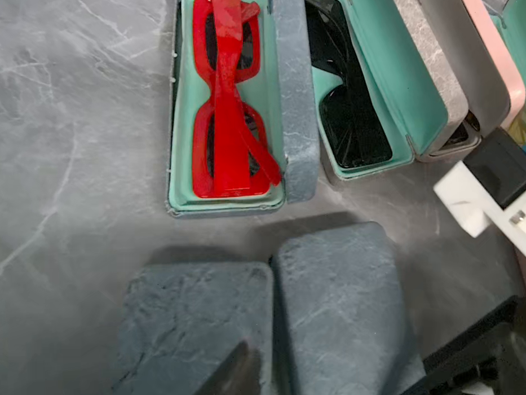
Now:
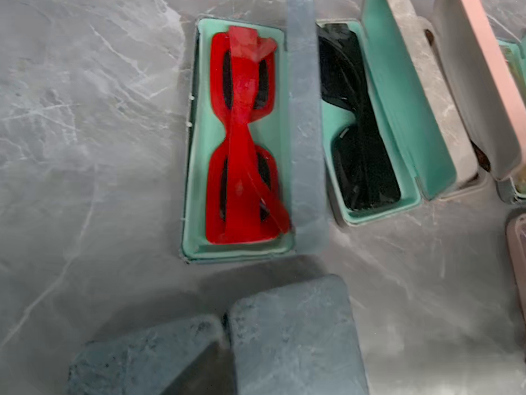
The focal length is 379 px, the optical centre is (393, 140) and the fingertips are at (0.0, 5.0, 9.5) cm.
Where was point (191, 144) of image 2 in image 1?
[175, 99]
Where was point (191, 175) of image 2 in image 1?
[176, 130]
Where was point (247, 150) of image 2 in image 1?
[234, 107]
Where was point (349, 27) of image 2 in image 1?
out of view
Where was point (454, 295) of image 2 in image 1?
[450, 251]
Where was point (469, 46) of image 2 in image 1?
[453, 6]
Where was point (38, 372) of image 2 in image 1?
[13, 328]
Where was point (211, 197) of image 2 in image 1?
[198, 152]
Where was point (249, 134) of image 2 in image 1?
[235, 93]
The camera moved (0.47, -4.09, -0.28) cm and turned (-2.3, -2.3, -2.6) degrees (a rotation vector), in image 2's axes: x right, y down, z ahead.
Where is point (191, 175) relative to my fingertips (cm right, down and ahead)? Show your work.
In image 1: (176, 130)
Lens distortion: small
With the camera's turn undone = (176, 130) rotated by (2.3, 2.3, 2.6) degrees = (196, 106)
Parallax in y = 106 - 175 = -69 px
Pixels from centre = 106 - 140 = -34 px
Depth = (focal length * move down - pixels from centre * move ahead) / parallax = (379 * (-4.09) - (-34) * (-0.28)) / (-69) = (-1550.11 - 9.52) / (-69) = -1559.63 / (-69) = 22.6 cm
Right of the camera = (x - centre x) * depth / focal length = (191 - 393) * 22.6 / 379 = -12.0 cm
Down from the camera = (y - centre y) * depth / focal length = (175 - 140) * 22.6 / 379 = 2.1 cm
From the fingertips = (right, down, depth) - fingertips = (-12.0, 2.1, 22.6) - (0.0, 5.0, 9.5) = (-12.0, -2.9, 13.1) cm
Between the fingers? no
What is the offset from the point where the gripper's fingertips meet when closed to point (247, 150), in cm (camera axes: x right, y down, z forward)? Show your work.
In image 1: (234, 107)
Lens distortion: small
With the camera's turn undone = (234, 107) rotated by (2.3, 2.3, 2.6) degrees = (253, 85)
Parallax in y = 85 - 150 = -65 px
Pixels from centre = 85 - 140 = -55 px
Depth = (focal length * move down - pixels from centre * move ahead) / parallax = (379 * (-4.09) - (-55) * (-0.28)) / (-65) = (-1550.11 - 15.4) / (-65) = -1565.51 / (-65) = 24.1 cm
Right of the camera = (x - centre x) * depth / focal length = (247 - 393) * 24.1 / 379 = -9.3 cm
Down from the camera = (y - centre y) * depth / focal length = (150 - 140) * 24.1 / 379 = 0.6 cm
From the fingertips = (right, down, depth) - fingertips = (-9.3, 0.6, 24.1) - (0.0, 5.0, 9.5) = (-9.3, -4.4, 14.6) cm
Between the fingers? no
